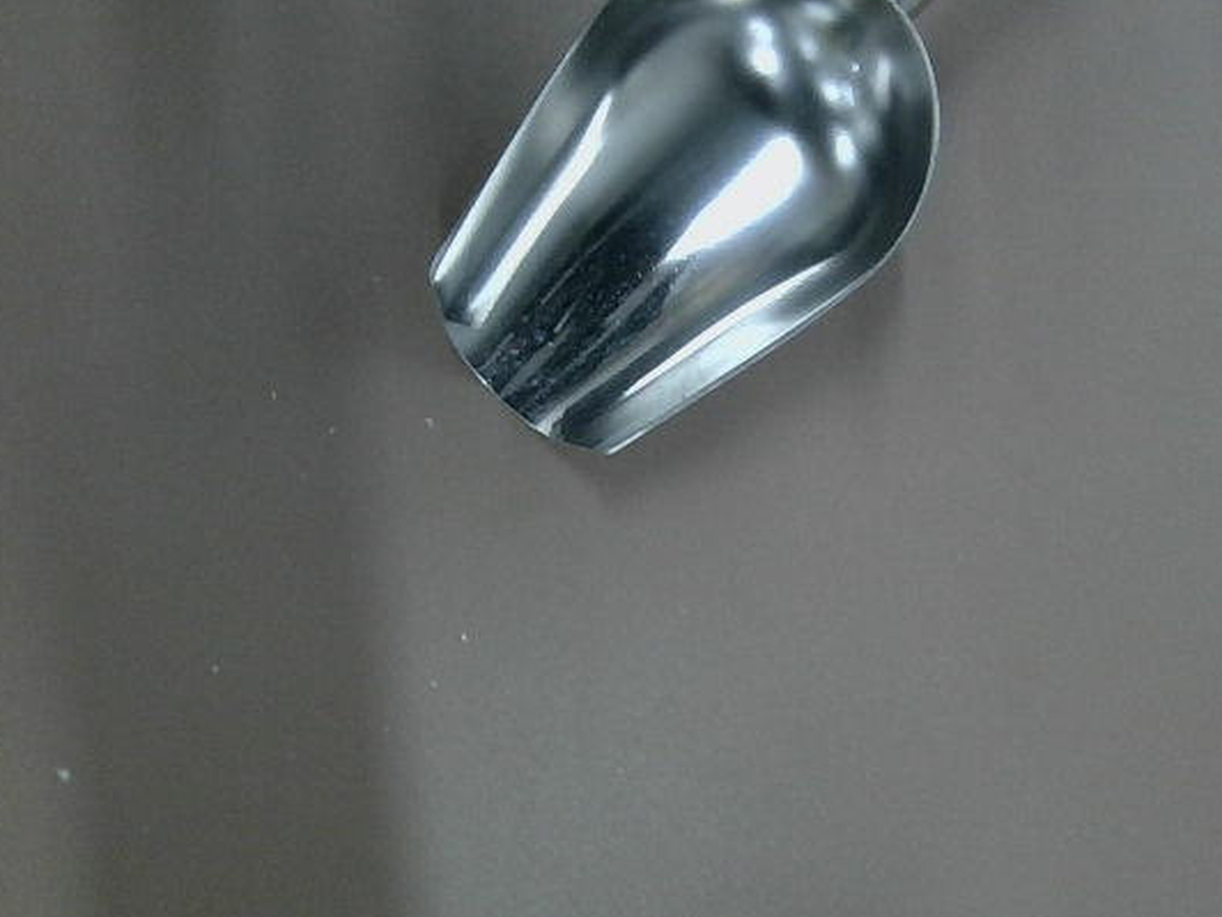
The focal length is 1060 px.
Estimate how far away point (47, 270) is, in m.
0.28
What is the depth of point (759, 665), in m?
0.32
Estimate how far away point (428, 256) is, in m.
0.30
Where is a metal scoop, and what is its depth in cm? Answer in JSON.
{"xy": [715, 166], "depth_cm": 28.2}
